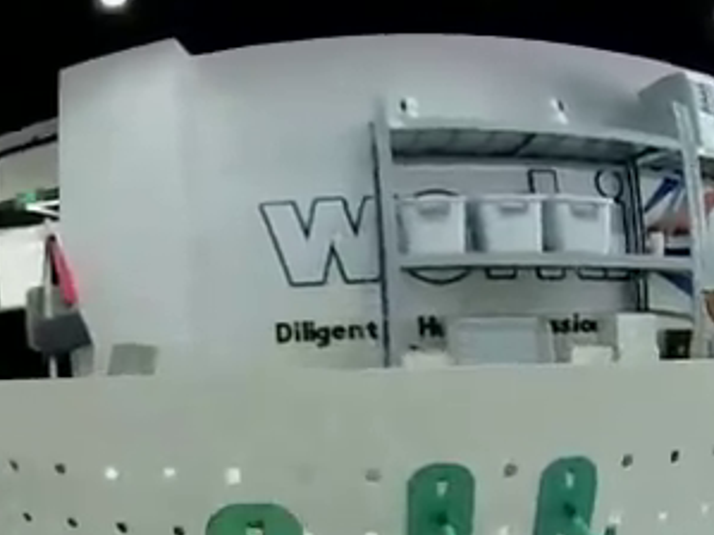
Camera distance of point (481, 216)? Use metres. No need to be exact. Reply in plain English.
Approximately 2.1 m.
Looking at this photo, what's the depth of point (237, 120)? Use metres. No need to be exact. Reply in plain English.
That's 2.6 m.
If I'm looking through this camera, how far away is point (208, 347)? Use metres. No need to be exact. Reply in plain English.
2.6 m from the camera.
